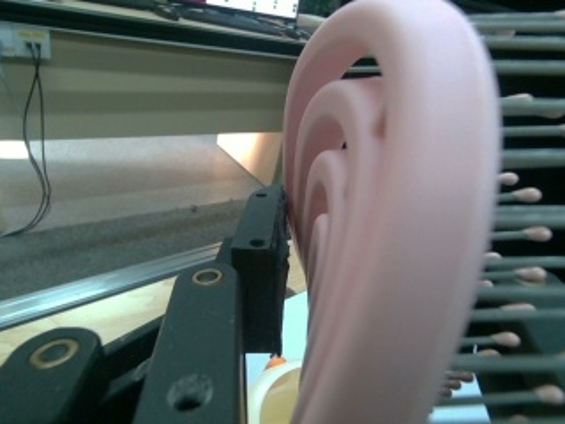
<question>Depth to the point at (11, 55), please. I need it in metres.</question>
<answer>Approximately 1.112 metres.</answer>
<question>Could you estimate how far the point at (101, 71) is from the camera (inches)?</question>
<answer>That's 50.4 inches.</answer>
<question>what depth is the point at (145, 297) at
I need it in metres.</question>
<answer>Maybe 0.416 metres.</answer>
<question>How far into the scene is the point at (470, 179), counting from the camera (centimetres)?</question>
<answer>4.1 centimetres from the camera.</answer>
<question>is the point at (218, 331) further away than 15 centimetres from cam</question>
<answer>no</answer>
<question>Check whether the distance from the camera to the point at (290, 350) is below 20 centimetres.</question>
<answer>no</answer>
